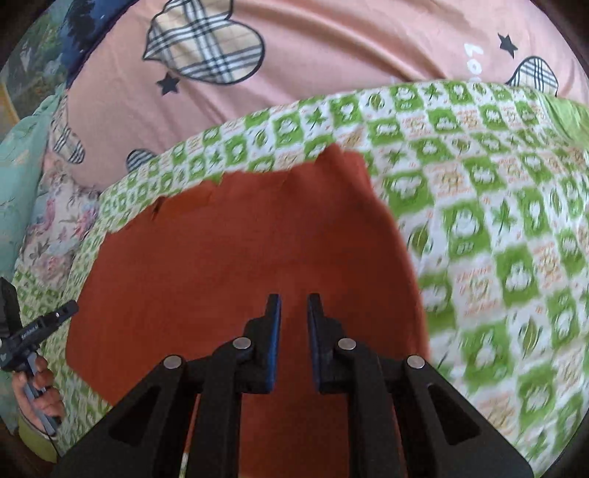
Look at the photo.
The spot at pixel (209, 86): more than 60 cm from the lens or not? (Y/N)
N
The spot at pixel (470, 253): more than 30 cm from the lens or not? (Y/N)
N
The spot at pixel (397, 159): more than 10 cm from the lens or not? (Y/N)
Y
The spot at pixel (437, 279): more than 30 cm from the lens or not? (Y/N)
N
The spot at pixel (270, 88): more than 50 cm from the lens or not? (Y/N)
N
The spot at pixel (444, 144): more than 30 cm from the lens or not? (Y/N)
N
